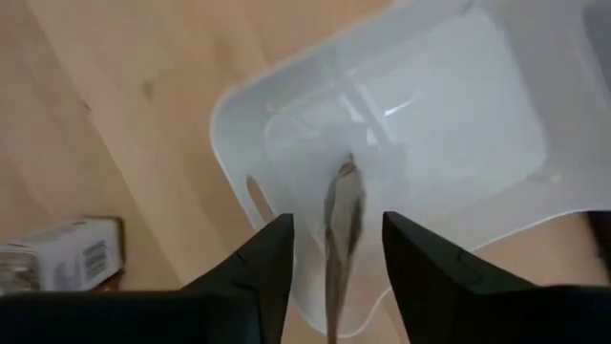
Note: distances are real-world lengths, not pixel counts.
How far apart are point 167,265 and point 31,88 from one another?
169 mm

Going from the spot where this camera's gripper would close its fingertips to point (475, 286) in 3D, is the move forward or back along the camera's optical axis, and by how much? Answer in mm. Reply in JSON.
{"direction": "back", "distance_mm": 50}

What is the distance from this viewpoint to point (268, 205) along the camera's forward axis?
0.230m

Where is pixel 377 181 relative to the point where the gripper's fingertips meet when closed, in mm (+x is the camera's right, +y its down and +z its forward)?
(41, -13, 113)

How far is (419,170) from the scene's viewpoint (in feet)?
0.718

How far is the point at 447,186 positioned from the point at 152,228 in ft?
0.738

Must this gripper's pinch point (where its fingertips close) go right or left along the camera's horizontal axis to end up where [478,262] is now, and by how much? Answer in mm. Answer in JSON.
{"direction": "right", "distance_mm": 29}

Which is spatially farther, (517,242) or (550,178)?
(517,242)

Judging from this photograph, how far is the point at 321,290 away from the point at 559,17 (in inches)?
8.89

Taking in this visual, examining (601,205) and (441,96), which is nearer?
(601,205)

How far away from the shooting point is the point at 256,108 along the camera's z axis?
0.216 m

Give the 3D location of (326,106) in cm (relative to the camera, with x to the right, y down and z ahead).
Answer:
(1.4, -4.7, 21.7)

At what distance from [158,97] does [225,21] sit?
0.244 feet

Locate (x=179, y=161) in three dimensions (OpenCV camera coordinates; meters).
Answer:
(-0.096, -0.009, 0.232)

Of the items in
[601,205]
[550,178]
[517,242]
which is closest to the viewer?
[601,205]

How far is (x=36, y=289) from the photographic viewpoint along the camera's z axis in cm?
17.1

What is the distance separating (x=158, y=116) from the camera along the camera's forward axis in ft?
0.748

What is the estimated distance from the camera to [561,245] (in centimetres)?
22.1

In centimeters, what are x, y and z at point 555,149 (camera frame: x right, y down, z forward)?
(15.8, -1.5, 19.4)

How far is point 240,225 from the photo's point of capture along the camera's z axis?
0.775 ft

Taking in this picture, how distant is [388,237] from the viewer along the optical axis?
99 millimetres

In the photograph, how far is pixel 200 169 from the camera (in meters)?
0.232

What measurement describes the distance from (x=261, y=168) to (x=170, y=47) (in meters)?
0.109

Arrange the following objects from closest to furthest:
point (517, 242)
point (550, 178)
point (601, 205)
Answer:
point (601, 205) → point (550, 178) → point (517, 242)

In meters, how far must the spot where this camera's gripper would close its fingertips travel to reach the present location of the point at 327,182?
0.116

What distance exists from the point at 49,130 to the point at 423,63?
282mm

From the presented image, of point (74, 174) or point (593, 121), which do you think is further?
point (74, 174)
